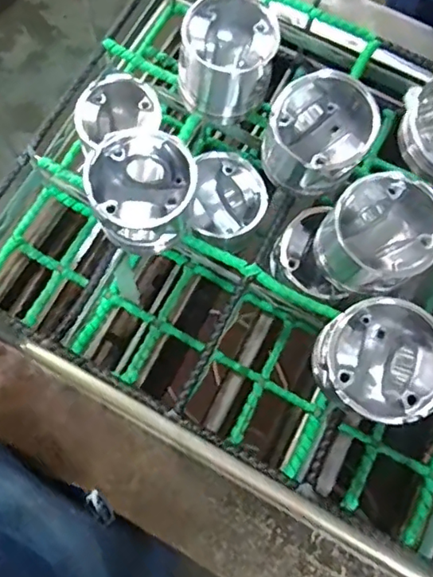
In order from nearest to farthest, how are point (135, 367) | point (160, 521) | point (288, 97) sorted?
point (288, 97)
point (160, 521)
point (135, 367)

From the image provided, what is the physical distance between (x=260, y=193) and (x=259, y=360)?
0.185m

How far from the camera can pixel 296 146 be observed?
0.529 meters

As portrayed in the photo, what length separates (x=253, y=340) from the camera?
61.6 cm

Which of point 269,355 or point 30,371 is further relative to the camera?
point 269,355

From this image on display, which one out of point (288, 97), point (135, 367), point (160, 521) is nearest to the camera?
point (288, 97)

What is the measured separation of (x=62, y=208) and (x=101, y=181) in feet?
0.557

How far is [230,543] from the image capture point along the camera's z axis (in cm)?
53.3

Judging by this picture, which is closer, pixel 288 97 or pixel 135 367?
pixel 288 97

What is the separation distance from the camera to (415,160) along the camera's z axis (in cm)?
50.4

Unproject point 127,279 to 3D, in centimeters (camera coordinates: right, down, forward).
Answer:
(-10.2, -1.1, 60.8)

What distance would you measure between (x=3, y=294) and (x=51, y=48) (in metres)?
1.111

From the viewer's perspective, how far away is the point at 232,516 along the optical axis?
0.535 m

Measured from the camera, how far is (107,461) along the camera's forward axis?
0.533m

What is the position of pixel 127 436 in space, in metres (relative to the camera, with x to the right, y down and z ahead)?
(-0.088, 0.144, 0.534)

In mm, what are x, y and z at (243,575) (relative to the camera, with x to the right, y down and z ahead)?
(24, 267, 527)

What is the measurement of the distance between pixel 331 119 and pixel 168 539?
43.7cm

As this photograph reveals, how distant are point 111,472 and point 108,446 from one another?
2.5 centimetres

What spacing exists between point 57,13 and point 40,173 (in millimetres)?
1174

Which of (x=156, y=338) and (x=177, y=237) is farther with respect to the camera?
(x=156, y=338)

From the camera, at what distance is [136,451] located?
0.534 m

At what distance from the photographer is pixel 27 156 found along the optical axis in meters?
0.539

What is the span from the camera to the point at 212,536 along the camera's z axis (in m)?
0.533
